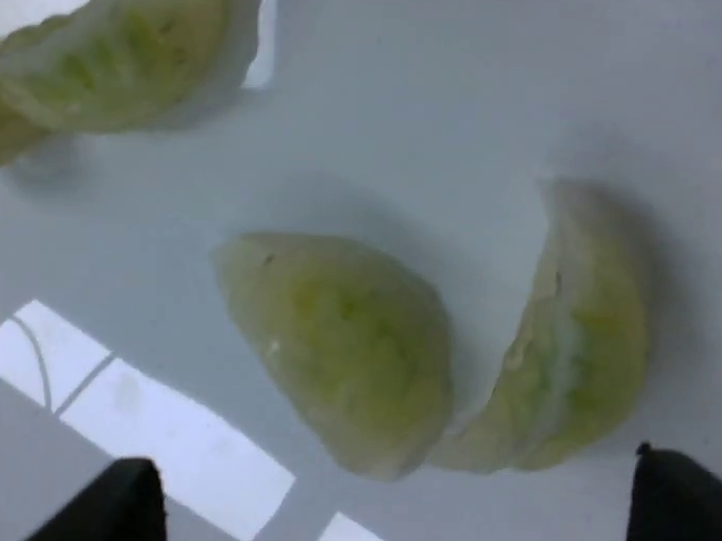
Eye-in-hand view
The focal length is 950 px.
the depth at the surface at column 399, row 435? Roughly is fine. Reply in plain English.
7 inches, roughly.
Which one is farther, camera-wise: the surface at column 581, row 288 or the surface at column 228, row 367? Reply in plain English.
The surface at column 228, row 367, by depth.
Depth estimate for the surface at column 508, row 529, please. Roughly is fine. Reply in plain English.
It's about 7 inches away.
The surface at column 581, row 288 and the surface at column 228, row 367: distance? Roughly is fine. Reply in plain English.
That's roughly 3 inches.
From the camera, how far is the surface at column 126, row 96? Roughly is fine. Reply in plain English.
I'd say 7 inches.
